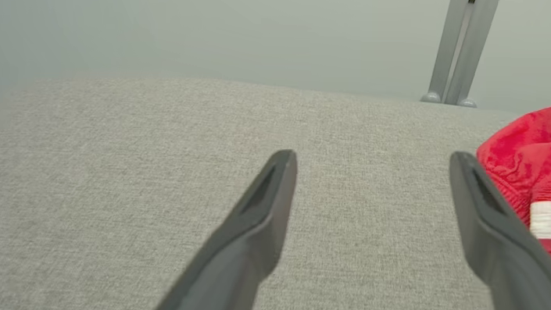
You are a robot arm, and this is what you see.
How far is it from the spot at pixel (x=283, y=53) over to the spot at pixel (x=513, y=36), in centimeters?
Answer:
Approximately 41 cm.
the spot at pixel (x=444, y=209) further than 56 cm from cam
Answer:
No
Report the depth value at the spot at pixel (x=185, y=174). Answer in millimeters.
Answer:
Its depth is about 280 mm.
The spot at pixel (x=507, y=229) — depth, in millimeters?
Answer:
Roughly 70 mm.
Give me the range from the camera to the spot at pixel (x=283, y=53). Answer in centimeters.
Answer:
Roughly 69 cm.
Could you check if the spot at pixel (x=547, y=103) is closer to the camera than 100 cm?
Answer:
Yes
